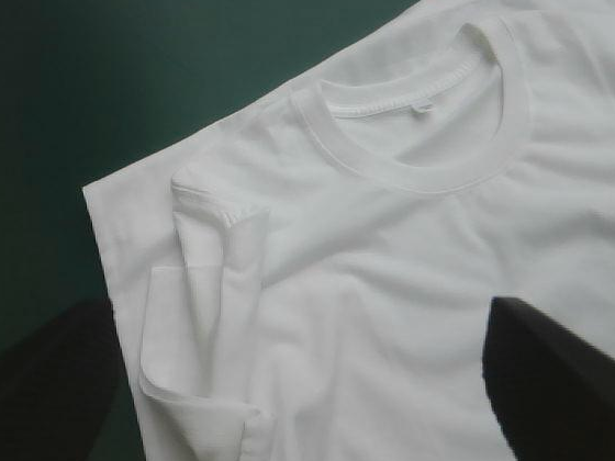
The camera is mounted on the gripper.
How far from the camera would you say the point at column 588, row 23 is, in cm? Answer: 44.7
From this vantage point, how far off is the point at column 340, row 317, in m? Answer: 0.365
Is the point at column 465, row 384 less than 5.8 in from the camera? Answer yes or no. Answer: no
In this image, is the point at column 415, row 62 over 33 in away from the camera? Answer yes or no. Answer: no
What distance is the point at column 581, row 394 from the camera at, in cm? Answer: 8.6
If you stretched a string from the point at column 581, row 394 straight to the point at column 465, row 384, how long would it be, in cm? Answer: 28.2
